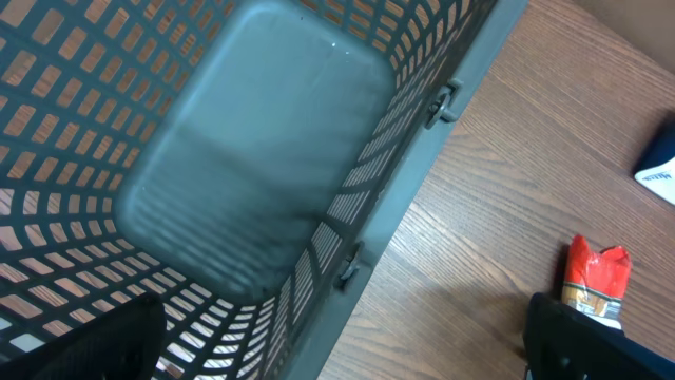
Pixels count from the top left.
[request] Is the basket near (226, 127) left or right of the gripper, and by how much in cm? Tell me briefly.
[reply] About 14.5 centimetres left.
[request] Robot, how far forward along the approach axis is the basket near (226, 127) from your fingertips in cm? Tell me briefly.
[reply] It's 35.8 centimetres.
